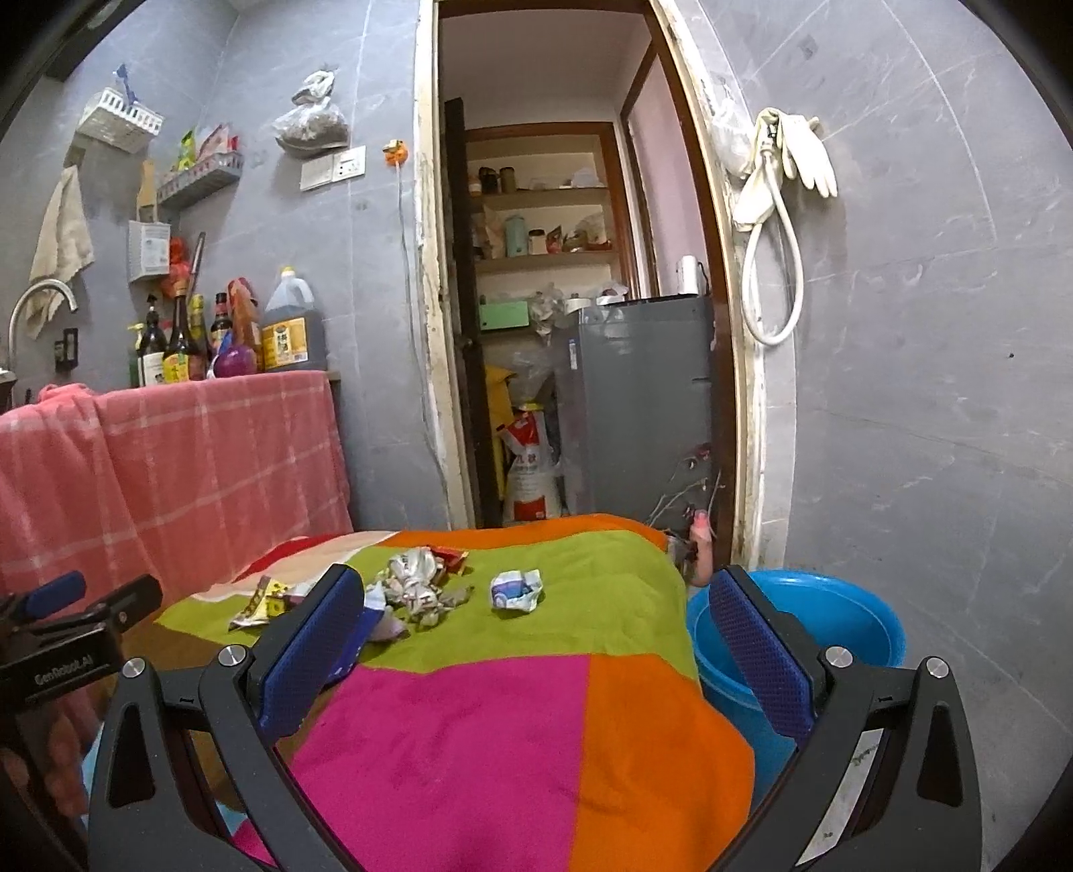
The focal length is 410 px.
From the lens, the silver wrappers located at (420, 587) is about 33 cm away.
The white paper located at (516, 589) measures 4 cm across.
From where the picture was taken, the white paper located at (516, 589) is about 32 cm away.
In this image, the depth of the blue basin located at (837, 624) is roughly 38 cm.
